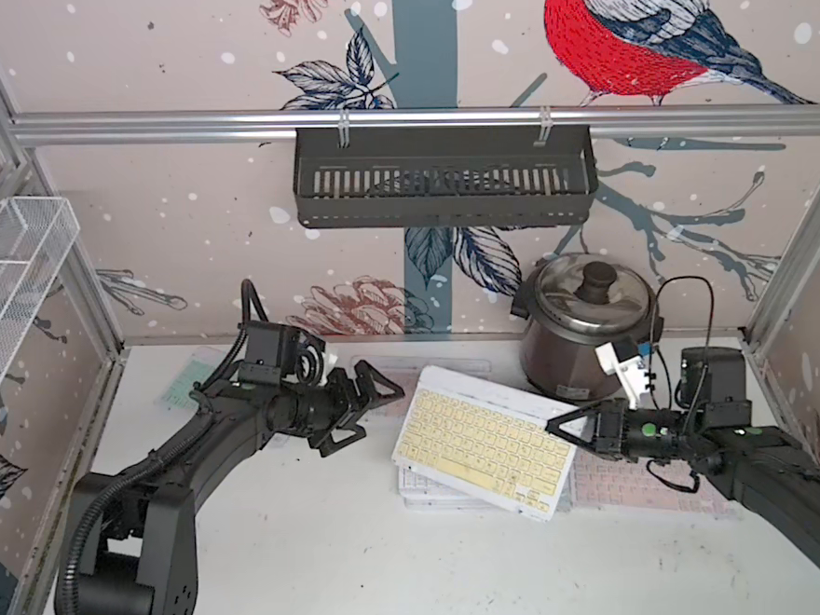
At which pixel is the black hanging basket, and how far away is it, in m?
(345, 176), 0.955 m
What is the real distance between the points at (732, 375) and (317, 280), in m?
0.712
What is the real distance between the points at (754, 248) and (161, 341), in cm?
105.4
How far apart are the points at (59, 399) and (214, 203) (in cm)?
44.2
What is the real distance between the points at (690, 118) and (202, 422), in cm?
76.5
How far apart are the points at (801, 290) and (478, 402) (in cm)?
65.5
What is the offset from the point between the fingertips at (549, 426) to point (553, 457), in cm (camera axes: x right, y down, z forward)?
0.2, 3.7, -1.1
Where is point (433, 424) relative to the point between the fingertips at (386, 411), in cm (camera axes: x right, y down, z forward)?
6.5, 1.8, 0.3
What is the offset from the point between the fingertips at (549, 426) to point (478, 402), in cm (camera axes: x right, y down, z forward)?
-8.2, -3.0, 5.7
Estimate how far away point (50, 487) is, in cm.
108.4
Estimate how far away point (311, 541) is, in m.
0.978
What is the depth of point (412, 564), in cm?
95.9
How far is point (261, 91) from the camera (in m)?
0.935
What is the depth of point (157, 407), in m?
1.147
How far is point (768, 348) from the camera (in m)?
1.256
